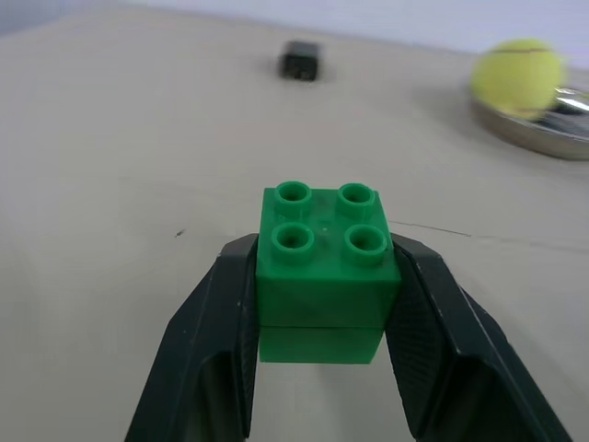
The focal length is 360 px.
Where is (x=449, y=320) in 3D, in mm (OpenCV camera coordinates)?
(27, 17, 62)

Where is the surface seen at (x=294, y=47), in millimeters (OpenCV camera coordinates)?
(-1, -178, 367)

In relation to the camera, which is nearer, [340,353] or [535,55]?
[340,353]

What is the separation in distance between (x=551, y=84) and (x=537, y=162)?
0.09 metres

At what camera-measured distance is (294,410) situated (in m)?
0.08

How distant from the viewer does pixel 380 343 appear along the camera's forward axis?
0.319ft

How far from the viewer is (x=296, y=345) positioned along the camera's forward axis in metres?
0.09

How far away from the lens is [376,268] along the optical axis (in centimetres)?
7.8

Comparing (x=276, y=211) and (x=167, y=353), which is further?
(x=276, y=211)

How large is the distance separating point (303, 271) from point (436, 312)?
0.03 metres

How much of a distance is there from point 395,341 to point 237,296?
0.04 metres

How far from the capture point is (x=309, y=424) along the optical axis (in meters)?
0.08

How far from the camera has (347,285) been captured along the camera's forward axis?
7.6cm

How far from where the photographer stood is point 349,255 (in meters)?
0.08

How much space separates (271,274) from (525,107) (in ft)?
1.03

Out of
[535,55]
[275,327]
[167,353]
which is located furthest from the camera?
[535,55]

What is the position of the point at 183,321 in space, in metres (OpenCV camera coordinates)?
(-0.020, 0.018, 0.064)

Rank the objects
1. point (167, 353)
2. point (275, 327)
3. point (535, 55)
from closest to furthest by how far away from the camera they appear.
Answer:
point (167, 353)
point (275, 327)
point (535, 55)

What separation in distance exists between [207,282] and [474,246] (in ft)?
0.47

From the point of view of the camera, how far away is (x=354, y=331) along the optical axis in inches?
3.42

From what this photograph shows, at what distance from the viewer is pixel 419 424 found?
67 millimetres

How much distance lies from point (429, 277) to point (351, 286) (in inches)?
0.63

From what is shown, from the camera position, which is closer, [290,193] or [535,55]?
[290,193]
